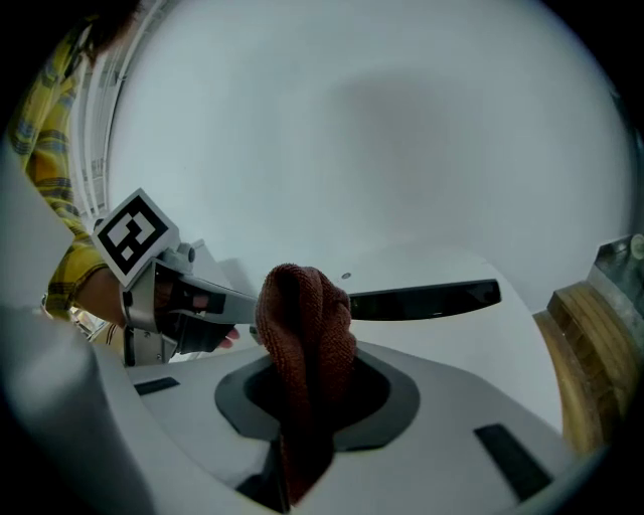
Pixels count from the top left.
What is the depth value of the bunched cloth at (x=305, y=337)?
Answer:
0.074 metres.
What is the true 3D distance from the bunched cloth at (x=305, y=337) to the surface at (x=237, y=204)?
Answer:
0.577 metres.
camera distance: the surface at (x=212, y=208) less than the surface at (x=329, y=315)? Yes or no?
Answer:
No.
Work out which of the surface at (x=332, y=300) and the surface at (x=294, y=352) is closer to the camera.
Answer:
The surface at (x=294, y=352).
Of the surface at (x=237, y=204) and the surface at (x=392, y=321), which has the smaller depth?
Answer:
The surface at (x=392, y=321).
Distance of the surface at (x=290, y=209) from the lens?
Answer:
0.456 metres.
